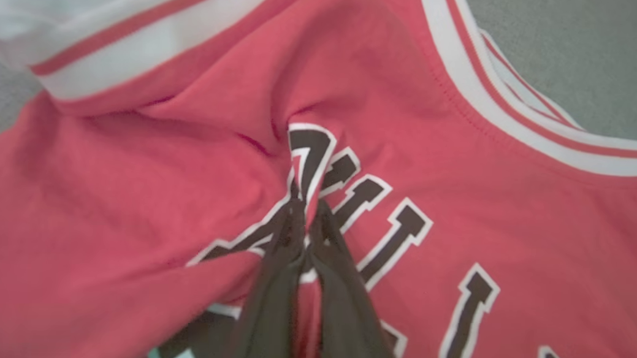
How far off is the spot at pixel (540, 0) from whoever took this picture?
21.6 centimetres
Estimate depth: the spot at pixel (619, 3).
25.0 centimetres
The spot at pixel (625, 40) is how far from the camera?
22.5 centimetres
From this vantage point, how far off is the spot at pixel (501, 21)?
19.2 centimetres
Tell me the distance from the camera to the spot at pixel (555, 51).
19.5 centimetres
